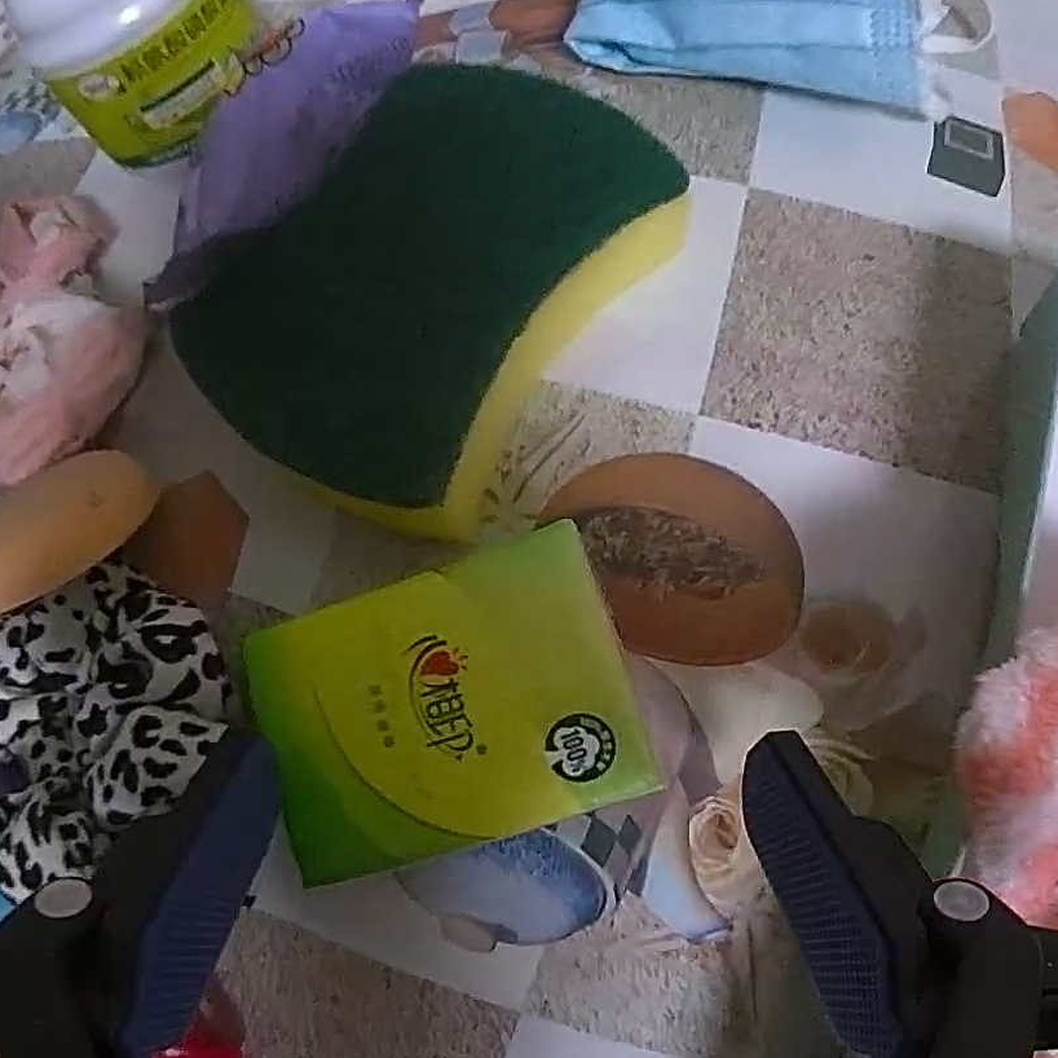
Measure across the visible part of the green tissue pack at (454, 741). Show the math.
Physical span ≈ 4.4 cm
Edges: (402, 582), (486, 839)
Span in the image = √((486 − 402)² + (839 − 582)²) = 270 px
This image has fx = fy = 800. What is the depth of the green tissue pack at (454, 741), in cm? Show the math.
Distance from the camera = focal length × physical span ÷ span in the image = 800 × 4.4 ÷ 270 = 13.0 cm
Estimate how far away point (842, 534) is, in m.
0.144
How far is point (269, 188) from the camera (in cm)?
14.9
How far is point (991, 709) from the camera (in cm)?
9.1
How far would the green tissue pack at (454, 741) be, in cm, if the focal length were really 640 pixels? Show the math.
Distance from the camera = focal length × physical span ÷ span in the image = 640 × 4.4 ÷ 270 = 10.4 cm
